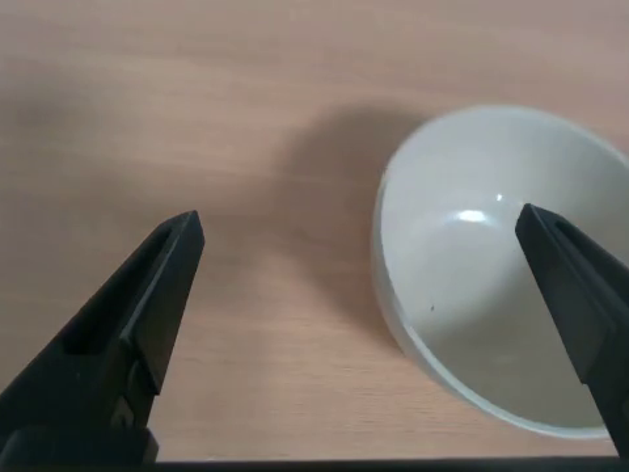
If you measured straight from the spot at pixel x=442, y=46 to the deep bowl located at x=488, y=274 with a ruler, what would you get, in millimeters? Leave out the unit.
169
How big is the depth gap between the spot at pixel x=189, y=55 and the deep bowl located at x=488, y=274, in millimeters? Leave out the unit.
34
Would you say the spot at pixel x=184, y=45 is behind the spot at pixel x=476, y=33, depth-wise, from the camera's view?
no
